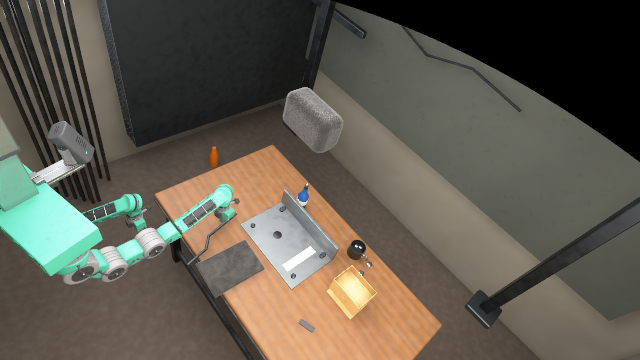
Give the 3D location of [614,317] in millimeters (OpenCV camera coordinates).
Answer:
(1724, 805, 2099)

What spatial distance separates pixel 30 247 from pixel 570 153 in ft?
7.891

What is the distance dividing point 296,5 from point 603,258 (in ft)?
8.476

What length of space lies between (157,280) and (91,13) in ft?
5.531

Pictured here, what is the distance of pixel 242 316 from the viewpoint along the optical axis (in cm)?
166.5

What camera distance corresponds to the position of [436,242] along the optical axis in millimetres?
2999

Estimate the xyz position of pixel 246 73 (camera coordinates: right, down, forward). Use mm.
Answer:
(-583, -844, 2842)

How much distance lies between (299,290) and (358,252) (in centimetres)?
41.4

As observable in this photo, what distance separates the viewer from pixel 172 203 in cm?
195.5

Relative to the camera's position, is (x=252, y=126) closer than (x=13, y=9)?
No

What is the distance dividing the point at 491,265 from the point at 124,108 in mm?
2849

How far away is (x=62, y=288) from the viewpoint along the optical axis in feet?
7.336

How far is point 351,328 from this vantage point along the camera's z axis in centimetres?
175.0

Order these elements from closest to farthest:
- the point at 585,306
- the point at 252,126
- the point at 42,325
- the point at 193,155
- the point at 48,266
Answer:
the point at 48,266
the point at 42,325
the point at 585,306
the point at 193,155
the point at 252,126

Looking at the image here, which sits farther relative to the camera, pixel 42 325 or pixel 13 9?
pixel 42 325

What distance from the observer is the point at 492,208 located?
94.71 inches

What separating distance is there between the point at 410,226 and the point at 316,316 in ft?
5.388

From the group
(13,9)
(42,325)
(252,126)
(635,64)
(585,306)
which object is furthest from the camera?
(252,126)

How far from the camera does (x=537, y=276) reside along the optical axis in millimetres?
1658

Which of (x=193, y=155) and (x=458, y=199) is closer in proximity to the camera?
(x=458, y=199)

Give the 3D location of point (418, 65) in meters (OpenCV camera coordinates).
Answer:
(0.656, -0.763, 2.389)

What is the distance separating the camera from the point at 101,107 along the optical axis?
2526mm

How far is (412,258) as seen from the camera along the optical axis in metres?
3.001
